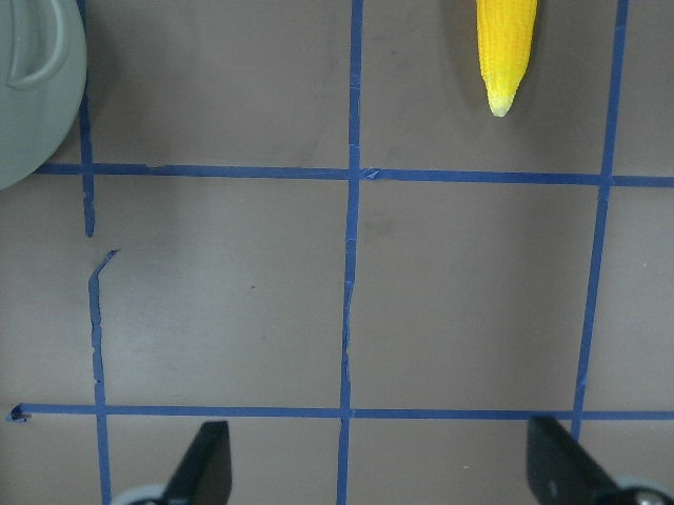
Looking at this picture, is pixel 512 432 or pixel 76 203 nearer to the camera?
pixel 76 203

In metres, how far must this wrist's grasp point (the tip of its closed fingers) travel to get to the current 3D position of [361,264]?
0.311

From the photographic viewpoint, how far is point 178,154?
0.445 metres

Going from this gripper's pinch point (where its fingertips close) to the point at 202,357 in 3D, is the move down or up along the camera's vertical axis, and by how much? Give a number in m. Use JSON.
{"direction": "down", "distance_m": 0.047}

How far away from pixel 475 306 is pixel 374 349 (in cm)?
10.8

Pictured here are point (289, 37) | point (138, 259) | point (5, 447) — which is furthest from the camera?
point (5, 447)

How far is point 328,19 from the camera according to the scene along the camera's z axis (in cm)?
42.8

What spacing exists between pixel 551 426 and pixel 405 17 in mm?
389

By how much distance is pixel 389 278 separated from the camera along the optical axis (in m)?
0.471

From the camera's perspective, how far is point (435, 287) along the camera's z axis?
18.64 inches

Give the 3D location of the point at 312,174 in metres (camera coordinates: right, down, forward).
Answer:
(-0.029, -0.070, 0.451)

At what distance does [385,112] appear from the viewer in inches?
17.45

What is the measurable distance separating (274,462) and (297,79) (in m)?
0.380

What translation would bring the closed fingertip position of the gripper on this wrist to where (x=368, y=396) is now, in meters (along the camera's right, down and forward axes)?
(0.014, 0.089, 0.332)

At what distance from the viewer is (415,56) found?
435 mm

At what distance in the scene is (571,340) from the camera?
48.6 cm

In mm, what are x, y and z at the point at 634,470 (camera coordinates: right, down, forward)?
(309, 236, 514)

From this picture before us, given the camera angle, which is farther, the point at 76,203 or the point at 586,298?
the point at 586,298

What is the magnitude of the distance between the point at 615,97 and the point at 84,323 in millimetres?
544

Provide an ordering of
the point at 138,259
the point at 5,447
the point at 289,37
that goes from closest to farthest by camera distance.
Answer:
the point at 289,37
the point at 138,259
the point at 5,447

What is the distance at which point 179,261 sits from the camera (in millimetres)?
463

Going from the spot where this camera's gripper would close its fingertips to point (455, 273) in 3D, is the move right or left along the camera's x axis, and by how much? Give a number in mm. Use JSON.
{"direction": "right", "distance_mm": 98}

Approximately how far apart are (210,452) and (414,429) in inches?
16.18

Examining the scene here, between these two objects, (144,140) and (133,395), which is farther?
(133,395)

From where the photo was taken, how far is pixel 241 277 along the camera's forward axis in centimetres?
46.7

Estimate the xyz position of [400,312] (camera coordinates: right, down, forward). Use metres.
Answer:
(0.056, 0.063, 0.477)

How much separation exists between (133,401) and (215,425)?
0.402 meters
